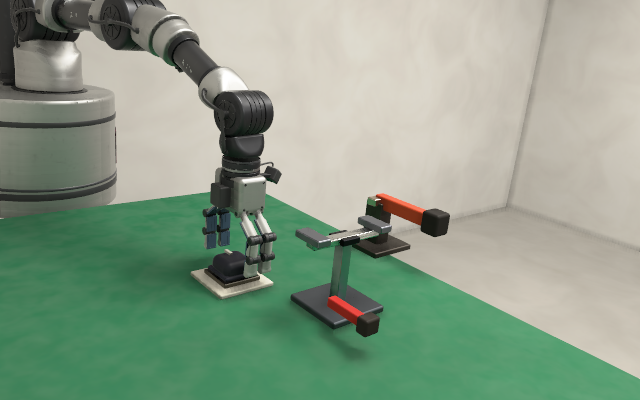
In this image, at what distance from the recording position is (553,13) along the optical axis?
4.07 m

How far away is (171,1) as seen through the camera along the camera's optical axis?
89.00 inches

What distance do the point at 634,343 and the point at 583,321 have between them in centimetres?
24.0

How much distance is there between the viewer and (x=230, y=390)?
2.165 ft

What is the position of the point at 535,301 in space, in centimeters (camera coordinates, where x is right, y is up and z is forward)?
(115.1, -54.2, 290.6)

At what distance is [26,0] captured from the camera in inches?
45.62

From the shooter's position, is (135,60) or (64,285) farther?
(135,60)

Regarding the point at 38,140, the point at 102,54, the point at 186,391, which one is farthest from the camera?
the point at 102,54

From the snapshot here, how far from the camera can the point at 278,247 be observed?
3.593 feet

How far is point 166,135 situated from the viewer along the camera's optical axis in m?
2.42

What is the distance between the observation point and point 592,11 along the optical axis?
3.86m

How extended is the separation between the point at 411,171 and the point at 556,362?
2876 mm

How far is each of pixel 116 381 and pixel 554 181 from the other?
13.594 feet

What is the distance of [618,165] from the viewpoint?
3.86 metres

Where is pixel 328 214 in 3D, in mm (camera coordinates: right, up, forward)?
(51, -86, 3232)

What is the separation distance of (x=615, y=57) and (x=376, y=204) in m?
3.45

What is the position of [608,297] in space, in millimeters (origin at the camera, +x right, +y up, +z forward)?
(1614, -545, 3043)

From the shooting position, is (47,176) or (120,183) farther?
(120,183)

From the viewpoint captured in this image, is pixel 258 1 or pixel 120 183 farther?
pixel 258 1

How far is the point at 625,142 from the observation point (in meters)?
3.80

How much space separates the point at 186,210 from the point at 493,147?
339.1 cm

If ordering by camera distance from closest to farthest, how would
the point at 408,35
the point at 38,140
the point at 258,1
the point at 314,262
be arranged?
the point at 314,262, the point at 38,140, the point at 258,1, the point at 408,35

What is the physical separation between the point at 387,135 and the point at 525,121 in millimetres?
1589
